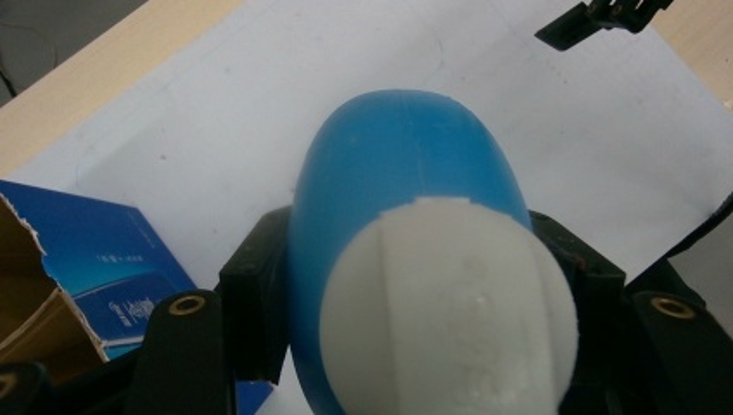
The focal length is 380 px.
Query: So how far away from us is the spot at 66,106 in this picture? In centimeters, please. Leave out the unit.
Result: 43.8
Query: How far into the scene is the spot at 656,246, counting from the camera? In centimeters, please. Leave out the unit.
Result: 38.9
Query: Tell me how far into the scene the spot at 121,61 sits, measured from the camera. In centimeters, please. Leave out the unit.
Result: 43.8
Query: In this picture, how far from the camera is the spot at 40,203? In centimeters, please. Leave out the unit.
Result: 27.4
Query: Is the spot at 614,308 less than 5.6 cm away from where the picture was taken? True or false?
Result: False
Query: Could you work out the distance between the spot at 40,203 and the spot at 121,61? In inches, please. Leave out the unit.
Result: 9.5
